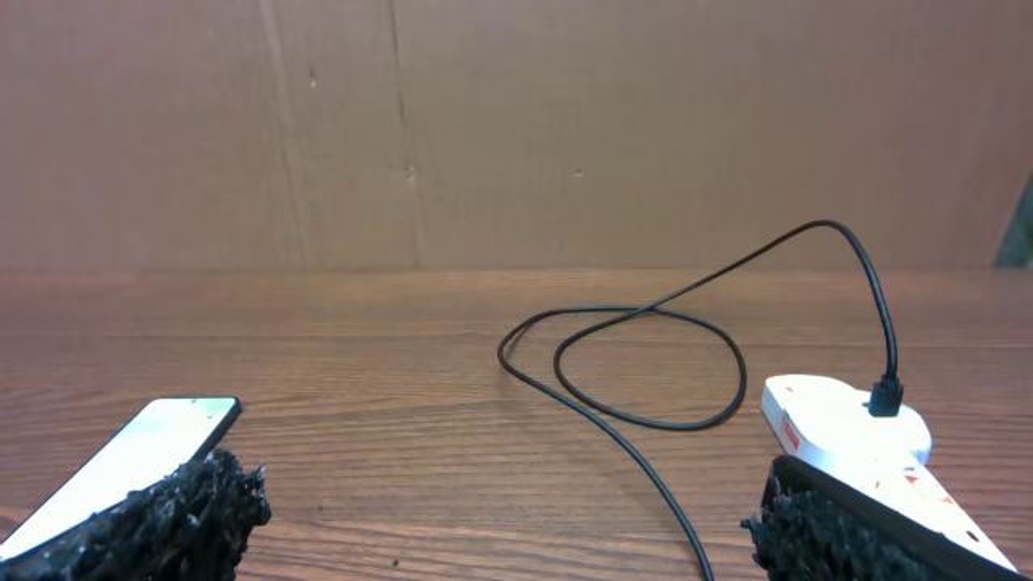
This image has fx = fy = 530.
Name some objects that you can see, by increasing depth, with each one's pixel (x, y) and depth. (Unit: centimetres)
- white power strip: [827, 423], 29.3 cm
- white smartphone: [167, 434], 37.6 cm

